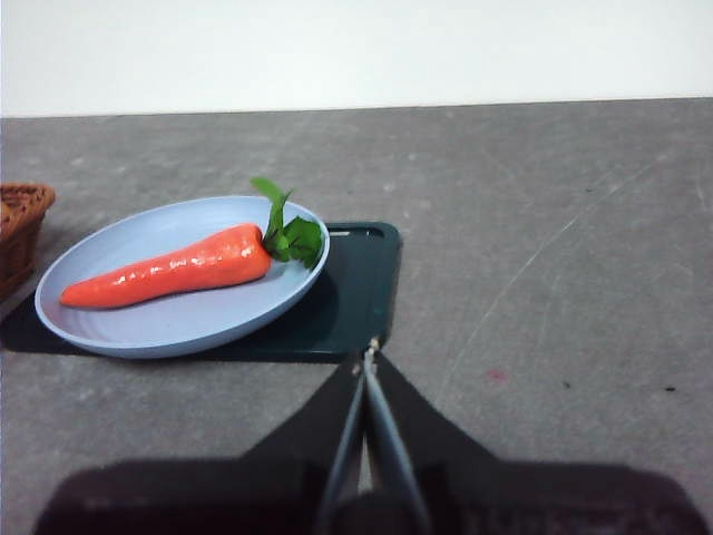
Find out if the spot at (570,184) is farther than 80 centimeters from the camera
no
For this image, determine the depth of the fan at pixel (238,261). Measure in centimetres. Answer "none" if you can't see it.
none
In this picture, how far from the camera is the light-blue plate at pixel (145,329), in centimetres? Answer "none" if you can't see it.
32.5 centimeters
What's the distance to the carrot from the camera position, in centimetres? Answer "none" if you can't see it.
33.9 centimeters
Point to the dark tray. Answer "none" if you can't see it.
(357,290)
